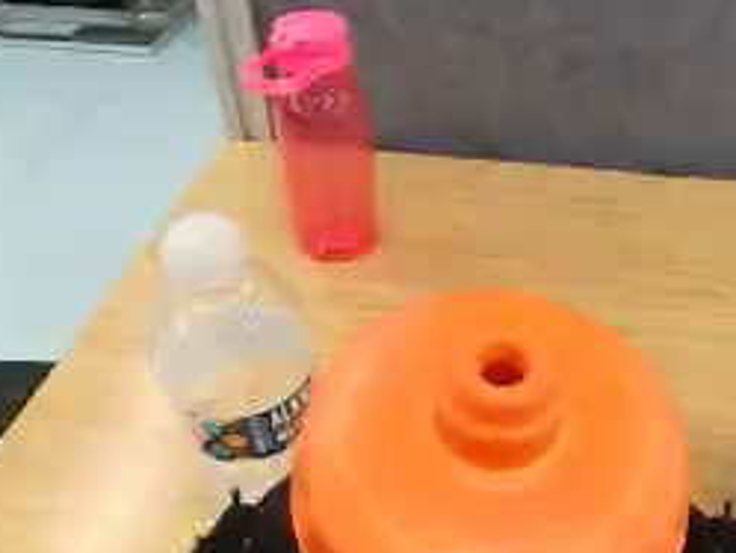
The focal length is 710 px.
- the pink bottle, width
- around 6.3cm
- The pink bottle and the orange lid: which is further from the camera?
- the pink bottle
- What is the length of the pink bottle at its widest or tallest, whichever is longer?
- around 17.0cm
